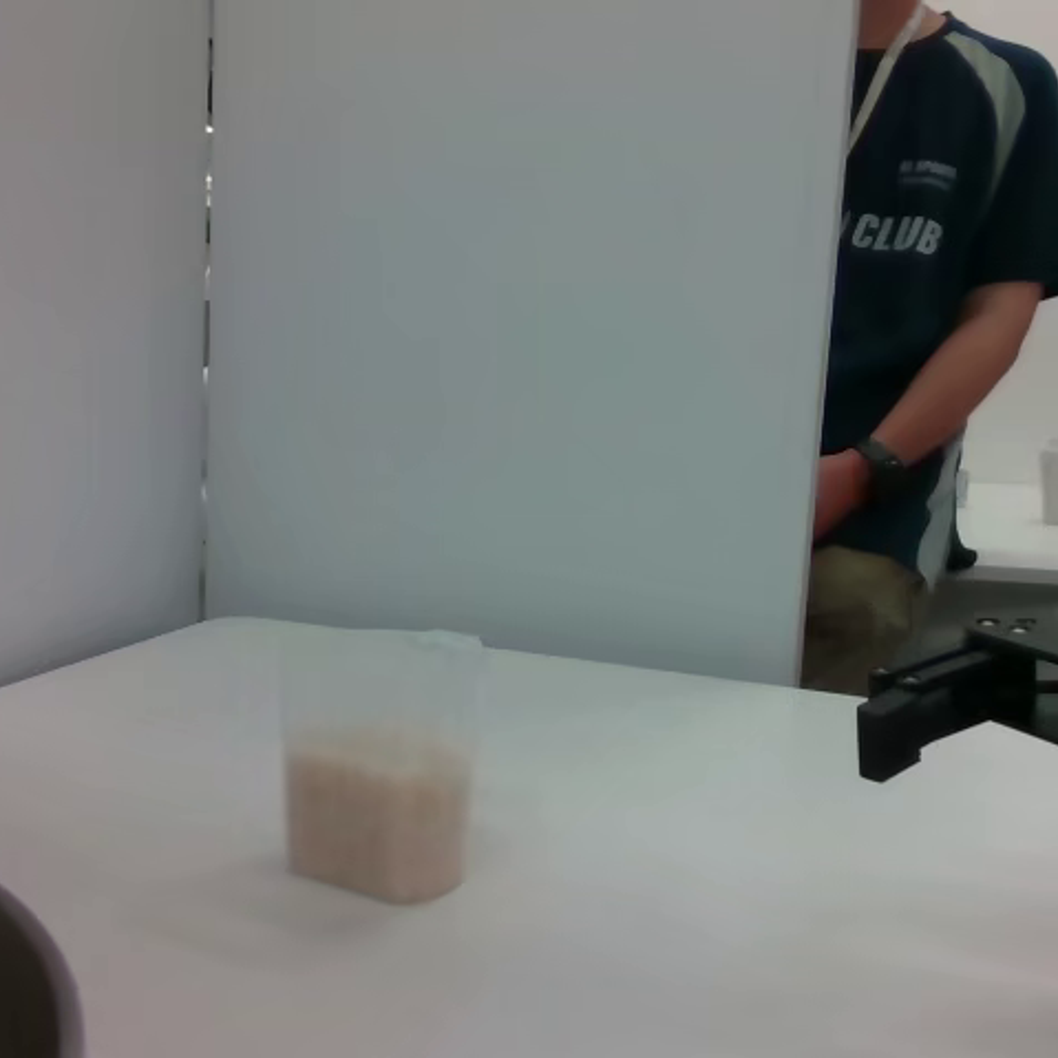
Work out how far the rice located at [376, 818] is from the white panel located at [520, 334]. Report lengths in centimetres. Leave out the unit.
Answer:
42.2
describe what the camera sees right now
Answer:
A clear container partly filled with beige grains sits on a white table with pale panels behind it, a person in a dark shirt standing at the right and a black gripper-like part in front of them.
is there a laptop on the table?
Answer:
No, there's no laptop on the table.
Which is further off, the white panel located at [520, 334] or the rice located at [376, 818]?
Answer:
white panel
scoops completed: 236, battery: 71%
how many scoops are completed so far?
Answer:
236 scoops
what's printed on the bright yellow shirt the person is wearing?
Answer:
Shirt's dark, not yellow; it reads CLUB.
Is the rice located at [376, 818]'s width under 15cm?
Answer:
Yes
